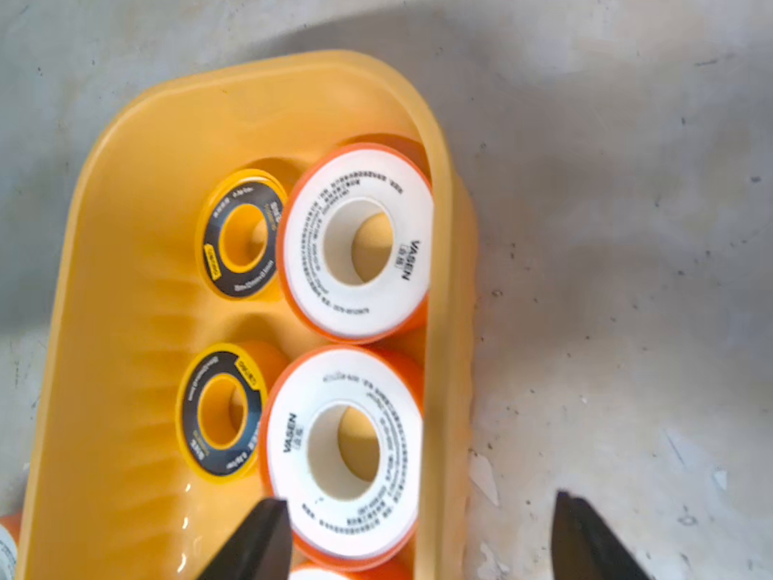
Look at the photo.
(1) Sweeping sideways from the photo's centre, which direction gets you to the edge without ever passing the yellow tub located at x=129, y=525, left or right?
Solution: Right.
(2) If the camera pans left, will the yellow tub located at x=129, y=525 drift toward the middle of the frame?
Solution: Yes.
